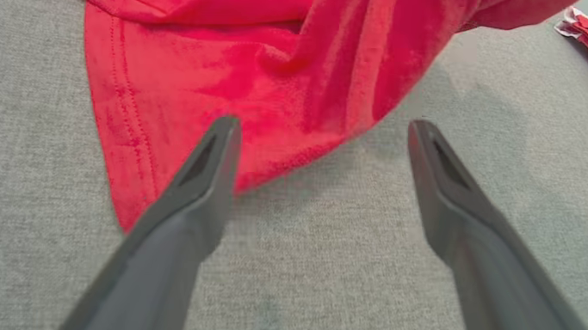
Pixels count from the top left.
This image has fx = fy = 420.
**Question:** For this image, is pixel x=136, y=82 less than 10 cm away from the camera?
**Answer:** No

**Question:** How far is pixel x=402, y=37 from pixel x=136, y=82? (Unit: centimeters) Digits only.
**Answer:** 11.3

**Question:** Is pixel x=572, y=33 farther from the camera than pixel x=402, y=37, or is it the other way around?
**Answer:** pixel x=572, y=33

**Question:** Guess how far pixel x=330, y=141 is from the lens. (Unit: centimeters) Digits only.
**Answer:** 18.2

